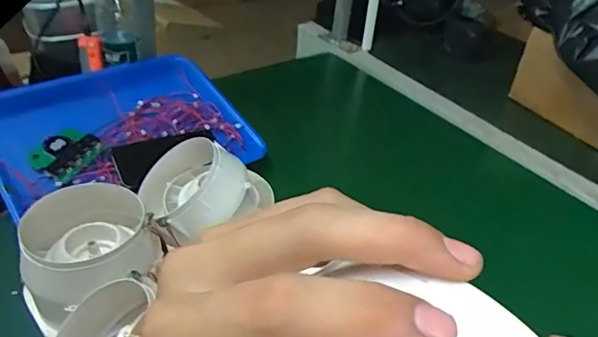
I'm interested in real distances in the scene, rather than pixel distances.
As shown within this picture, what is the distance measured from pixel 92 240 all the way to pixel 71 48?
0.403 m

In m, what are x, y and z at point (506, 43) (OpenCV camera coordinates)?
(0.427, -0.258, 1.026)

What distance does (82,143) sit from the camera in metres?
0.657

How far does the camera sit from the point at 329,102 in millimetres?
1087

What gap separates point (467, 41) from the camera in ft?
3.413

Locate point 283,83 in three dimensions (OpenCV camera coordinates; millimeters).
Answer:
(-32, -178, 1036)

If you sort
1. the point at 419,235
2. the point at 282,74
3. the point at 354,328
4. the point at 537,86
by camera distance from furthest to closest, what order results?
the point at 282,74
the point at 537,86
the point at 419,235
the point at 354,328

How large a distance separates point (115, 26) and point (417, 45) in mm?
601

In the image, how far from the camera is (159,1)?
1210 mm

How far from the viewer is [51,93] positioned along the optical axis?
68.9cm

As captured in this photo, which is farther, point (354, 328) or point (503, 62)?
point (503, 62)

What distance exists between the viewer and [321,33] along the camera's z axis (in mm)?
1110

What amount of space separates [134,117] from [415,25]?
61.3cm

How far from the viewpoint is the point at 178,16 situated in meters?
1.211

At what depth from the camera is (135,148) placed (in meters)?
0.686

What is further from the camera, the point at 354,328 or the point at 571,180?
the point at 571,180

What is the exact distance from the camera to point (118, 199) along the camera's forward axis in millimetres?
521

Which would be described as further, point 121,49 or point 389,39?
point 389,39

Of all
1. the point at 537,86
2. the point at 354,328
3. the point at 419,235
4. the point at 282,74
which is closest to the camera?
the point at 354,328

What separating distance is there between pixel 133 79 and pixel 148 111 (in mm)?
54

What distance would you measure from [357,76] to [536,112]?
352 mm

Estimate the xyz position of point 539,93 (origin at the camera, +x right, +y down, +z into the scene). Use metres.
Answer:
(0.408, -0.127, 0.846)
